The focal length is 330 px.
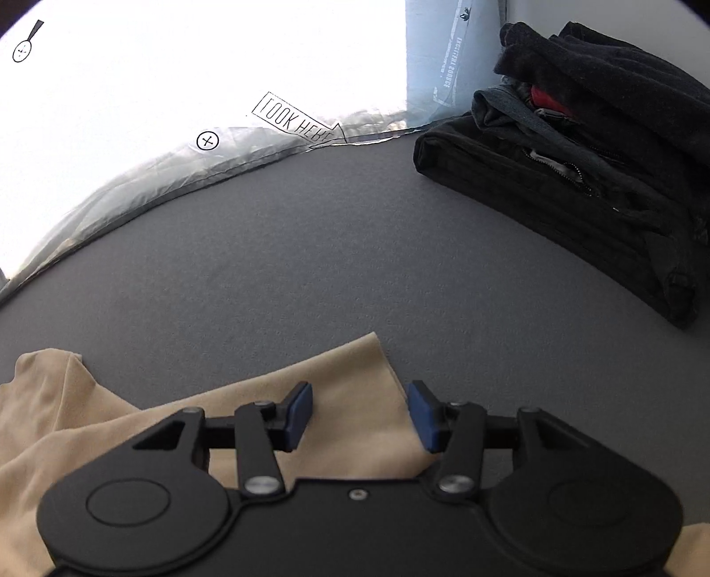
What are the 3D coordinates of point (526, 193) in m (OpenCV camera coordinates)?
(0.140, -0.098, 0.246)

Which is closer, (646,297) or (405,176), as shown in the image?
(646,297)

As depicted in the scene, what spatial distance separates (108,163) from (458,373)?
436mm

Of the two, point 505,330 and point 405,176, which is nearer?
point 505,330

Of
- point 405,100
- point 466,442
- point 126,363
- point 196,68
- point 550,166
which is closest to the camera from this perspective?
point 466,442

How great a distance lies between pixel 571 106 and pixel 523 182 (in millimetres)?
83

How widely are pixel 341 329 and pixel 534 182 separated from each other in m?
0.202

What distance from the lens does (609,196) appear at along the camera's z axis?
213 millimetres

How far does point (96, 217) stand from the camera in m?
0.302

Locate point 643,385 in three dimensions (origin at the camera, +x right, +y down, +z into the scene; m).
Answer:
(0.179, 0.049, 0.151)

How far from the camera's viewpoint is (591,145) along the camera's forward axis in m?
0.211

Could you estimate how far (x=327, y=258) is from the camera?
24.4cm

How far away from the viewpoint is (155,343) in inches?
7.76

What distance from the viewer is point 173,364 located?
185 mm

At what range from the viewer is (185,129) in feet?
1.071

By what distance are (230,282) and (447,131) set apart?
24.4 cm

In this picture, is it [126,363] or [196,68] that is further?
[196,68]

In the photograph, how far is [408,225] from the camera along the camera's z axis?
0.875 ft

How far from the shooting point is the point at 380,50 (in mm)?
349

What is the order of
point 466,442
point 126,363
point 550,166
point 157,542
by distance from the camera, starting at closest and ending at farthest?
point 157,542
point 466,442
point 126,363
point 550,166

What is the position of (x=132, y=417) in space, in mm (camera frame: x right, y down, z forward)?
(-132, 62, 149)

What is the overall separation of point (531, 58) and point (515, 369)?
22.9 cm

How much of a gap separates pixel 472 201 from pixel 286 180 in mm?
197
